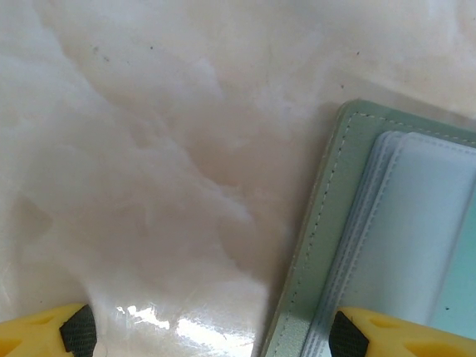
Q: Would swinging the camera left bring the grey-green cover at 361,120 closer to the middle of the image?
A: No.
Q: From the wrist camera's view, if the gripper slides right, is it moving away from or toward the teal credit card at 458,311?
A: Toward.
